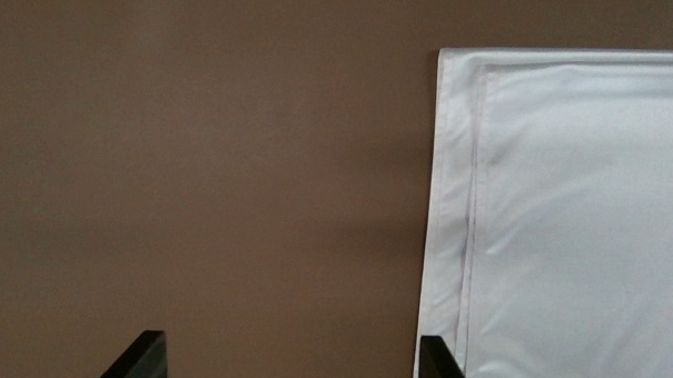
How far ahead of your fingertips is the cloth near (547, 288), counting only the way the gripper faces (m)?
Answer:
0.267 metres more.
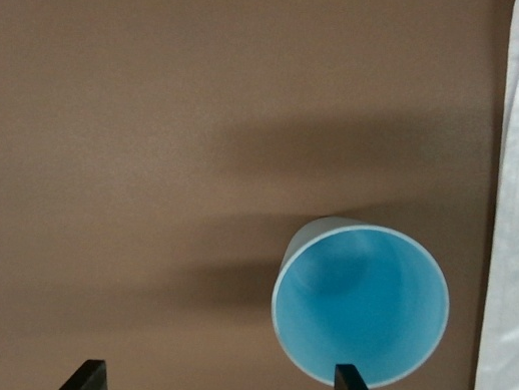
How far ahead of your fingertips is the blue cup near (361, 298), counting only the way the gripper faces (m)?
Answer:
0.081 metres more.
